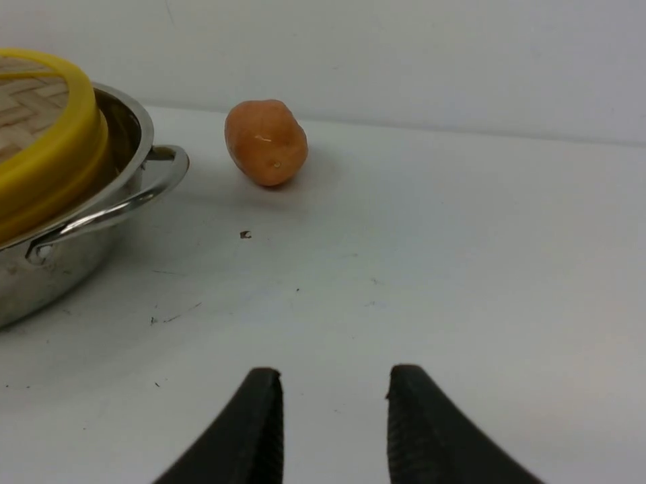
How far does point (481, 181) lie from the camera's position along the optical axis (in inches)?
17.98

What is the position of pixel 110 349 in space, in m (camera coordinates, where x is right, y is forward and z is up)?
(-0.111, 0.316, -0.057)

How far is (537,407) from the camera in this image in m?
0.294

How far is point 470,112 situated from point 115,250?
304mm

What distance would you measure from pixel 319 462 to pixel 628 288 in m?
0.217

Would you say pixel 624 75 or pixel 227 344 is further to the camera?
pixel 624 75

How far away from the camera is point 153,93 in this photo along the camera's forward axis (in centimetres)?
55.7

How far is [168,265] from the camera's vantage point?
1.221 ft

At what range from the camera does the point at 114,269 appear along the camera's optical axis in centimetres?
36.7

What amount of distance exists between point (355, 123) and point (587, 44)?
185mm

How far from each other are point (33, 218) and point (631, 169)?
0.420 metres

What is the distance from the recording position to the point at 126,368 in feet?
1.007

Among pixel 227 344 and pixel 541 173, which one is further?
pixel 541 173

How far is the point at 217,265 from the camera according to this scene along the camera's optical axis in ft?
1.225

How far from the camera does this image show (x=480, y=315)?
0.344 meters

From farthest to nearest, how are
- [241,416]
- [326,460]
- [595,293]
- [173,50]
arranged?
[173,50] → [595,293] → [326,460] → [241,416]

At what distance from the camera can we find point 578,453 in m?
0.274

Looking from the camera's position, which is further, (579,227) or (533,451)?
(579,227)

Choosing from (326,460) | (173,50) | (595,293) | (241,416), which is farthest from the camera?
(173,50)

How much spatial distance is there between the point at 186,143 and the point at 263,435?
0.435 meters

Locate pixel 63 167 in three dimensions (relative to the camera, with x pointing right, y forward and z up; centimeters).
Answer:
(-13.1, 30.5, 3.7)

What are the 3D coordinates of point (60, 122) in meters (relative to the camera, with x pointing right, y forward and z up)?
(-0.138, 0.318, 0.063)

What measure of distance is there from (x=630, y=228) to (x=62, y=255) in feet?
1.159
